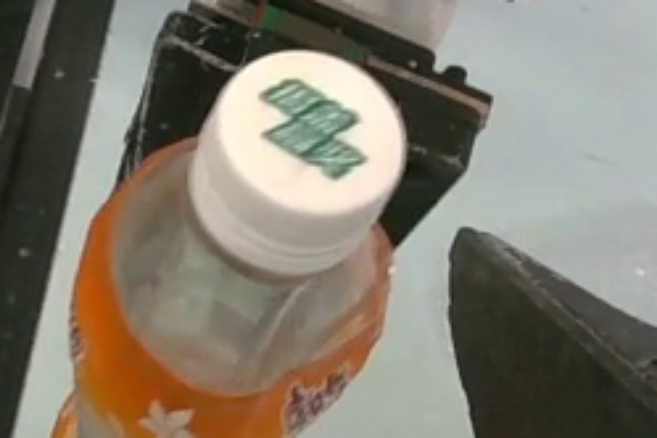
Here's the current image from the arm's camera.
will need to grip the white cap @ (299, 162), how wide is it Answer: 2.9 cm
What's the camera depth reading for the white cap @ (299, 162)? Answer: 15.5 cm
The white cap @ (299, 162) from the orange bottle @ (233, 267), distance? Answer: 2.2 cm
